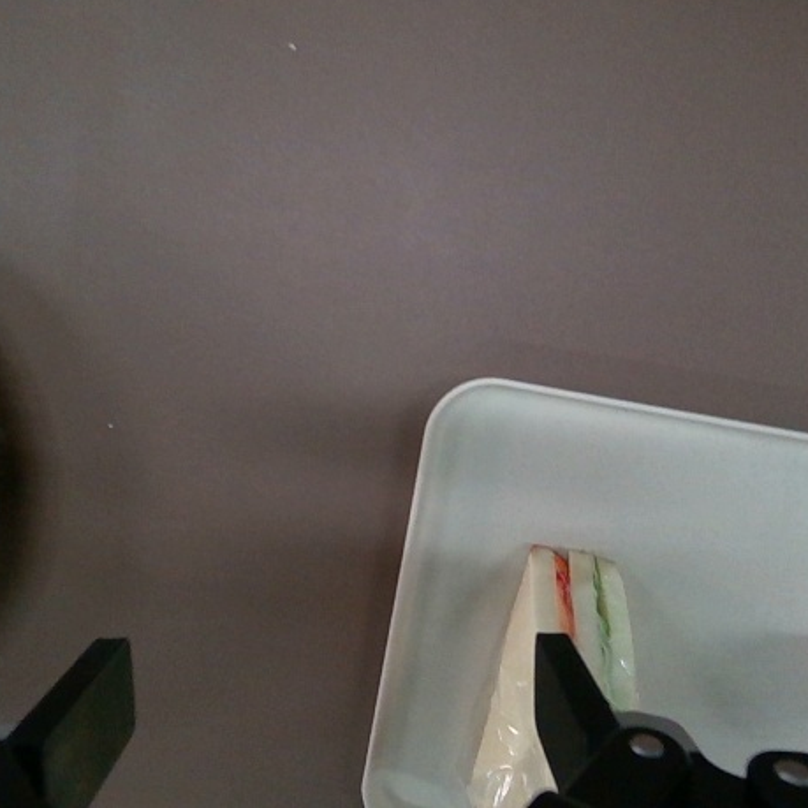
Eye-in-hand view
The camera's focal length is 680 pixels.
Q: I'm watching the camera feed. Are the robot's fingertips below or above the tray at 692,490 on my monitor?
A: The robot's fingertips appear below the tray at 692,490 in the image.
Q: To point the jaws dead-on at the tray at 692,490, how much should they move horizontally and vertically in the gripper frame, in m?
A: To center the tray at 692,490 on the tool axis, the gripper moves 0.171 meters right and 0.025 meters down.
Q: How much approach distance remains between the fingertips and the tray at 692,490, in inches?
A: 7.0 inches forward.
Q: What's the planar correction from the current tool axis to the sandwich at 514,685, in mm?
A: It's 81 millimeters right and 124 millimeters down in the gripper's frame.
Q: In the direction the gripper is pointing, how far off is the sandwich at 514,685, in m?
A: Looks like 0.163 meters.
